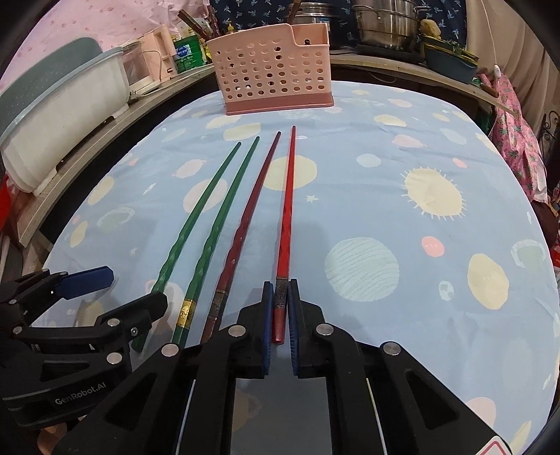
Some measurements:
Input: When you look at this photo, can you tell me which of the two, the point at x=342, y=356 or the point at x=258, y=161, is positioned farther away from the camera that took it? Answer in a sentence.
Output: Comparing how far the point at x=342, y=356 and the point at x=258, y=161 are from the camera, the farther is the point at x=258, y=161.
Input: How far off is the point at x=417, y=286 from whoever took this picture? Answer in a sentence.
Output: By my estimate, the point at x=417, y=286 is 11.5 cm from the camera.
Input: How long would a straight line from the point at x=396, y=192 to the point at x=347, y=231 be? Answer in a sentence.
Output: A string stretched from the point at x=396, y=192 to the point at x=347, y=231 would measure 6.3 cm.
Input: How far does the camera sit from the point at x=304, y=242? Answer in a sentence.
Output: From the viewpoint of this photo, the point at x=304, y=242 is 14.9 cm away.
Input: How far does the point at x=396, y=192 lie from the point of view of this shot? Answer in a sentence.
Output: The estimated depth of the point at x=396, y=192 from the camera is 16.4 cm.
